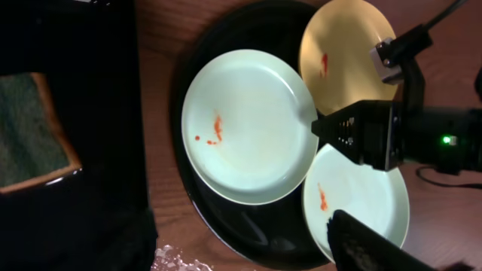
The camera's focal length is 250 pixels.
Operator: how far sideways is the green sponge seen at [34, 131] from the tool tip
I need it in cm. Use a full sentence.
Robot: Taken left-right from the claw, the green sponge seen at [34, 131] is located 17.7 cm to the left.
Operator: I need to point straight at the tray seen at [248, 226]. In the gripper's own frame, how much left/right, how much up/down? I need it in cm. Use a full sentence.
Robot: The in-plane displacement from the gripper axis to the tray seen at [248, 226] amounts to 0.7 cm to the right and 15.7 cm down.
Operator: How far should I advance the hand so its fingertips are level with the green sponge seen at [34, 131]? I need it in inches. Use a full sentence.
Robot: To be level with the green sponge seen at [34, 131], the gripper must still advance 4.5 in.
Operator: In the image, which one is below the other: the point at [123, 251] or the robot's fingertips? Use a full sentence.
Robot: In the image, the point at [123, 251] is below the robot's fingertips.
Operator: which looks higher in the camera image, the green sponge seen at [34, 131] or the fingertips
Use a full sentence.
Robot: The green sponge seen at [34, 131] is higher in the camera image.
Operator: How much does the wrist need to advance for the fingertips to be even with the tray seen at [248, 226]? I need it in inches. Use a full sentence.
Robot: To be level with the tray seen at [248, 226], the gripper must still advance 5.8 in.
